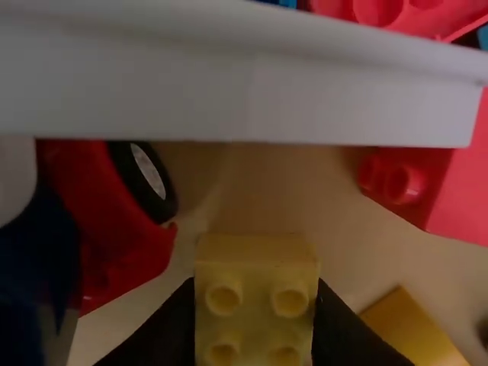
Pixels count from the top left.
Q: The gripper tips — how far from the yellow block at (257, 293)? Answer in centimeters.
A: 1.7cm.
